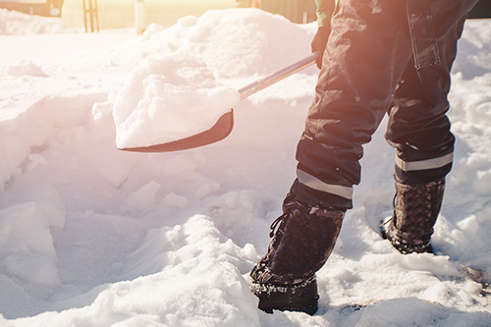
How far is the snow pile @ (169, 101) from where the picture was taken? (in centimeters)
202.4 centimeters
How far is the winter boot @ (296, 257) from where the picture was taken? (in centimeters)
193.3 centimeters
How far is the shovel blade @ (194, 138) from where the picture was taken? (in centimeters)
207.3 centimeters
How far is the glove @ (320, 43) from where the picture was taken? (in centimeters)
233.1 centimeters
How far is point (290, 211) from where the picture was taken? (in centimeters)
193.9 centimeters
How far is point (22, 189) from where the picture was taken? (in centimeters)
238.9 centimeters
